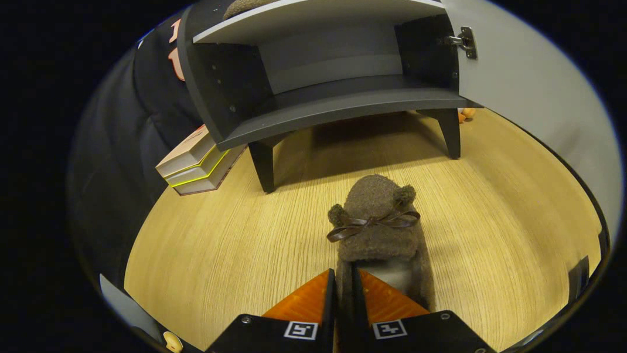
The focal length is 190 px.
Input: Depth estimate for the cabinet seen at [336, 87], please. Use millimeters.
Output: 294mm
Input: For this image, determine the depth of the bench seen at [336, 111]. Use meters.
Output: 0.183m
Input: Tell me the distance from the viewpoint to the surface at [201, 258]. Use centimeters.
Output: 21.5cm
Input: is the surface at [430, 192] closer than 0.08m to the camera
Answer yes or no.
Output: No
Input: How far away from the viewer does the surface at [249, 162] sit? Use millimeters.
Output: 395mm
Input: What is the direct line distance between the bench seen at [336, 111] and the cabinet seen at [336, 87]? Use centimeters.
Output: 14.9cm
